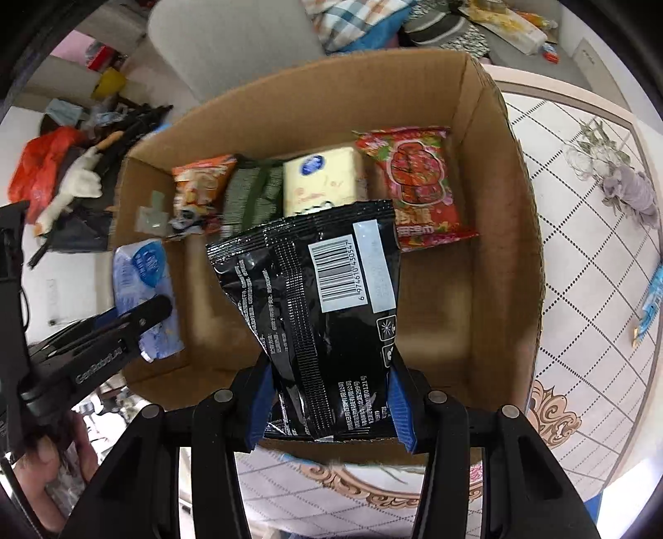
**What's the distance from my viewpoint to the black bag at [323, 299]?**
95mm

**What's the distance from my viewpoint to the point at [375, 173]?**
177mm

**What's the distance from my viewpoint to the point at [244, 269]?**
95mm

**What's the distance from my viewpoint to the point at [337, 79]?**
135mm

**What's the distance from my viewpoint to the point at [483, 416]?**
66mm

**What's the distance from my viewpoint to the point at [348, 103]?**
162mm

